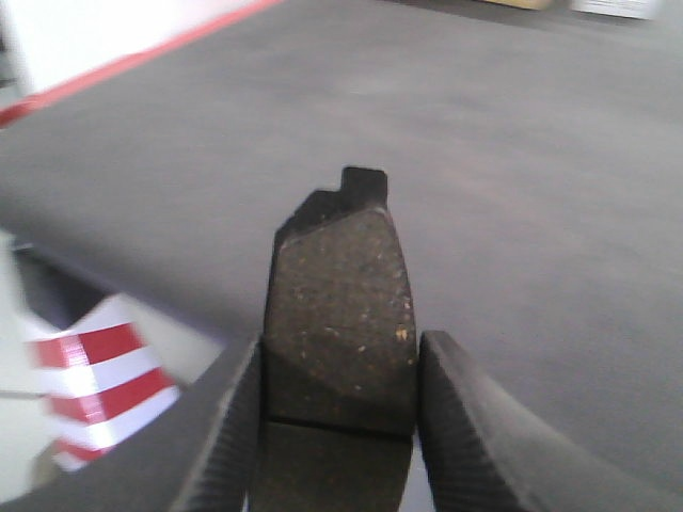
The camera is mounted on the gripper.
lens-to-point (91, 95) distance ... 801 millimeters.
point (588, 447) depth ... 373 millimeters.
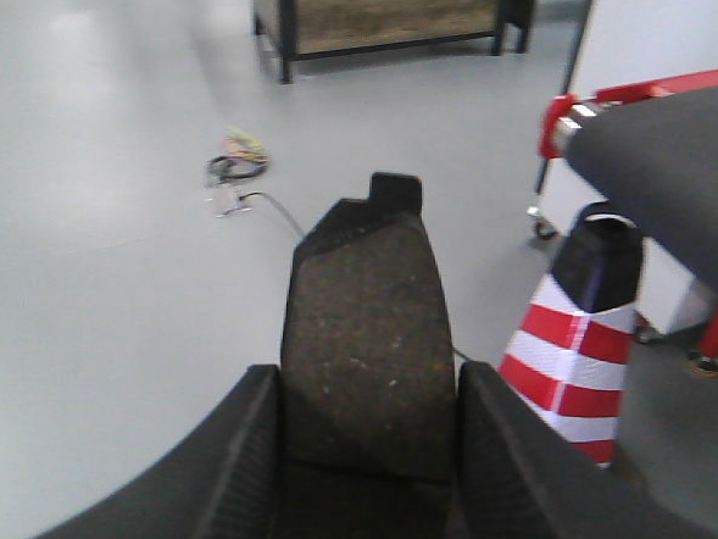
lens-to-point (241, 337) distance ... 1525 millimeters.
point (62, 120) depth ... 2352 millimeters.
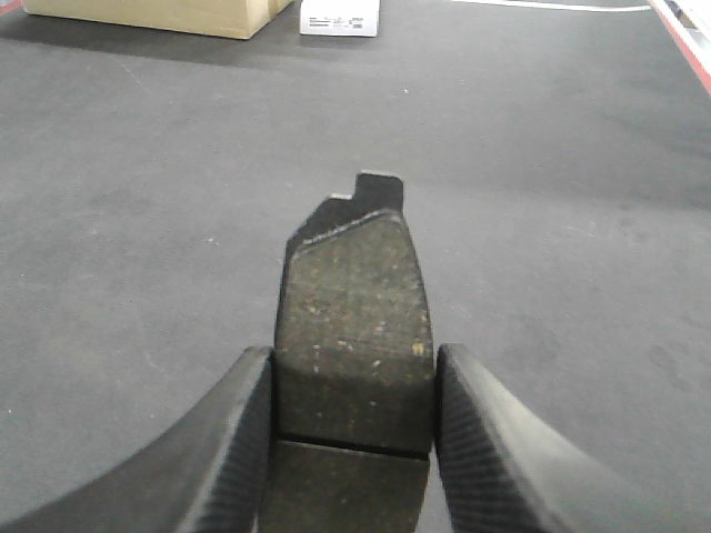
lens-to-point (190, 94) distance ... 721 millimeters.
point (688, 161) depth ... 696 millimeters.
